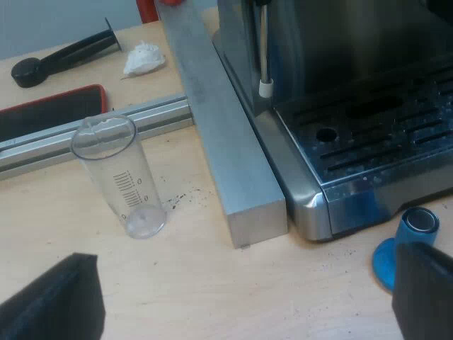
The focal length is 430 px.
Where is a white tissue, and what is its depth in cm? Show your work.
Pixel: (145, 57)
Endpoints: (125, 67), (158, 49)
Size in the image = √((158 - 125)² + (67 - 49)²) = 38 px
True size ≈ 5.4 cm
Depth = focal length · true size / size in the image = 430 · 5.4 / 38 = 61.1 cm
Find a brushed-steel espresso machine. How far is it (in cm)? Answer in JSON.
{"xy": [342, 81], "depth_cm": 43.3}
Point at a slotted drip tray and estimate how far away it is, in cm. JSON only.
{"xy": [371, 125], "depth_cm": 39.3}
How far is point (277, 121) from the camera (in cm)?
41.9
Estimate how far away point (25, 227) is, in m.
0.445
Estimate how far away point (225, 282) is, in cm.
37.0
